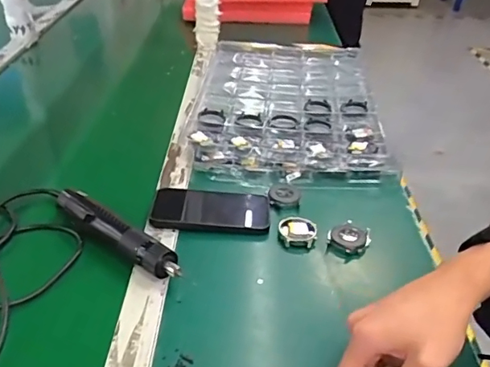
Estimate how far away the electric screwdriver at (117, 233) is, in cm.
56.8
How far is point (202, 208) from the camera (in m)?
0.620
